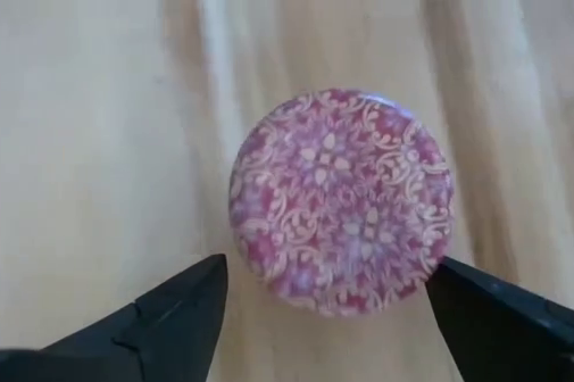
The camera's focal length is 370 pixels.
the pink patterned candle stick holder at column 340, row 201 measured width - 5.3 cm
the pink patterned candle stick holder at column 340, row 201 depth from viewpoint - 8.8 cm
